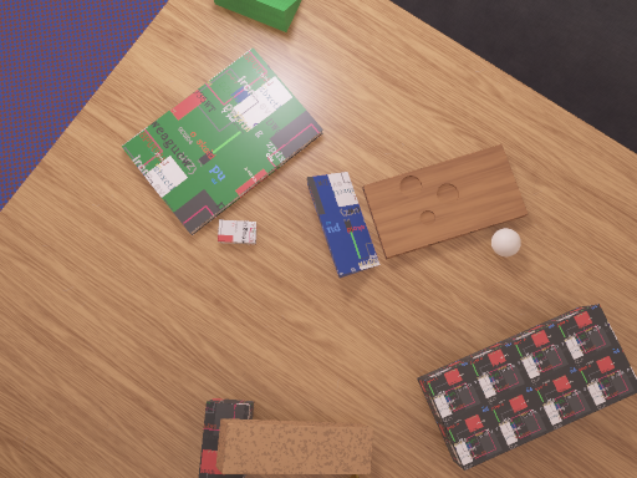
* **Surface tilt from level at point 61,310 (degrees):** 0
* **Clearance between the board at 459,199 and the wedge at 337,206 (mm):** 10
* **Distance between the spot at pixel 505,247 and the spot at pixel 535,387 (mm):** 190
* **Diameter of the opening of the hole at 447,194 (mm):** 31
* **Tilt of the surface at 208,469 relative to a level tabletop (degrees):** 0
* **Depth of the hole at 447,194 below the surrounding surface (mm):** 5
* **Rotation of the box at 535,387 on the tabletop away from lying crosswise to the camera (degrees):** 23
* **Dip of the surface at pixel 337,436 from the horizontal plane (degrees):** 21
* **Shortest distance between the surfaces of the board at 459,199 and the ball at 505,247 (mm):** 9
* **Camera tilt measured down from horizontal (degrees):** 80
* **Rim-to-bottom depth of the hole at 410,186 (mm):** 4
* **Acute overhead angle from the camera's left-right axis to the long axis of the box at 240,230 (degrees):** 3
